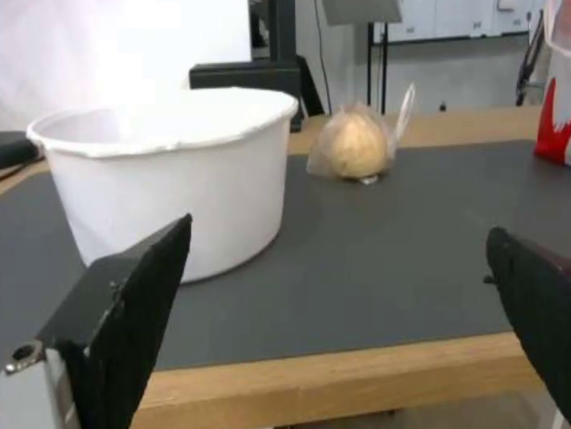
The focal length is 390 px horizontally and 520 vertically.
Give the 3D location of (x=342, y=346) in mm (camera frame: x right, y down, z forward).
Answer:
(38, 65, 252)

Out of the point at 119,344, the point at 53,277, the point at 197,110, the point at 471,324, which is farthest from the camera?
the point at 197,110

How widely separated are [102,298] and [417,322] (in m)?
0.225

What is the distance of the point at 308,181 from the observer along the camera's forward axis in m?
0.509

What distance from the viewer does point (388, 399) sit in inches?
9.49

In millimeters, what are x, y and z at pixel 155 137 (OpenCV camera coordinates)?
(-149, -66, 462)

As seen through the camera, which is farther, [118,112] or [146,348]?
[118,112]

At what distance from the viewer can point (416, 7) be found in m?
2.777

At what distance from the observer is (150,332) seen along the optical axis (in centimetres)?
10.4

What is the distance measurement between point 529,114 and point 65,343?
3.123 feet

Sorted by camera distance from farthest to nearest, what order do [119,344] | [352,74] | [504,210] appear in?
[352,74]
[504,210]
[119,344]

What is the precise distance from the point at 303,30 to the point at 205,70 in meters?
2.354

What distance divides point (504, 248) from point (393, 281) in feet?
0.664

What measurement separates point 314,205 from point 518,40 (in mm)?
3370

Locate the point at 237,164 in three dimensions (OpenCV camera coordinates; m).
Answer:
(-0.035, -0.028, 0.298)

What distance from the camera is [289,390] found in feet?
0.770

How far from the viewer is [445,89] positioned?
3.110m

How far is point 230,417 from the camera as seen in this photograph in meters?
0.236

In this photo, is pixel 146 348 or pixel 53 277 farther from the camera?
pixel 53 277

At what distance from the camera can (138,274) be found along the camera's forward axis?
0.099 meters

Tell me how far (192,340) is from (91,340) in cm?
19.1

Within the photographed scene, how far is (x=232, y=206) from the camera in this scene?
310mm

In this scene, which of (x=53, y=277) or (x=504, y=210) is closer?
(x=53, y=277)
